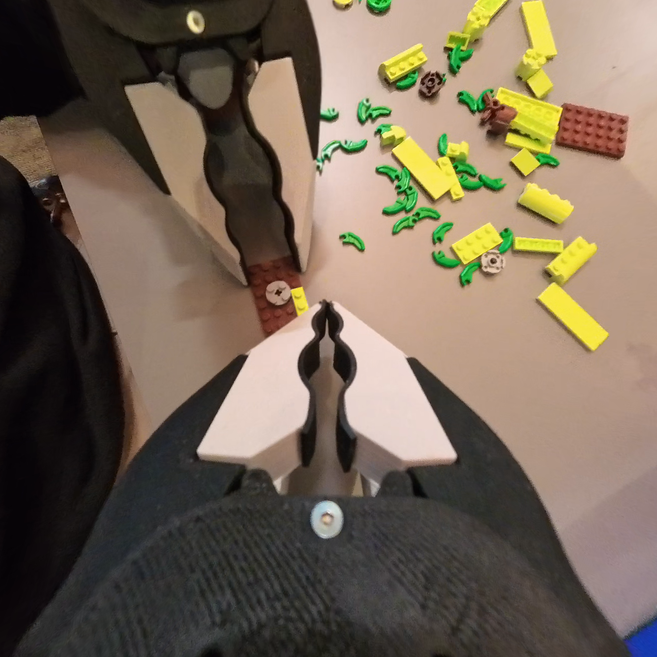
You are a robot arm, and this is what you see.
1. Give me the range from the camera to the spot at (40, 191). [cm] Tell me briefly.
It's 21.3 cm away.
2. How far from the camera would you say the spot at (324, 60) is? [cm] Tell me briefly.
It's 20.8 cm away.
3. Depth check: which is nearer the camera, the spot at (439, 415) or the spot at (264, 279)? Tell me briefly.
Looks like the spot at (439, 415).
